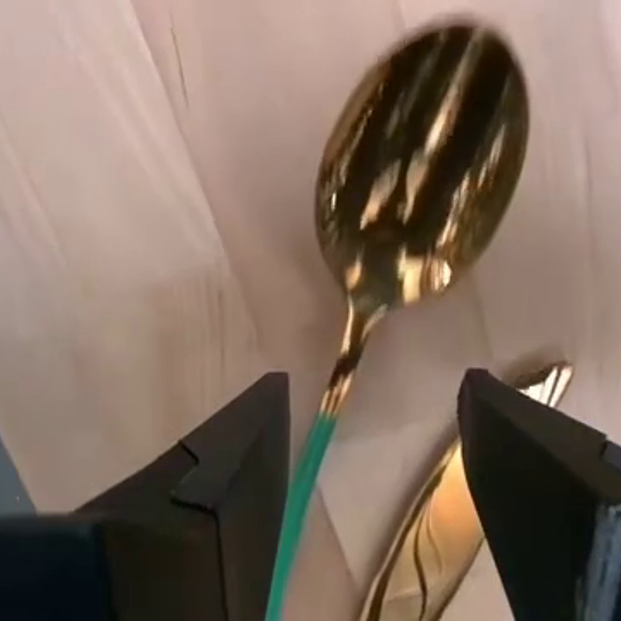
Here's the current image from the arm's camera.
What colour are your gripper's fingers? The gripper's fingers are black.
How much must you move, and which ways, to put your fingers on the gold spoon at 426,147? right: 1 cm, up: 5 cm, forward: 1 cm
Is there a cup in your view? No, there isn't.
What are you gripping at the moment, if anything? Nothing appears to be gripped.
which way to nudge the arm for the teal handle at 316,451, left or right left
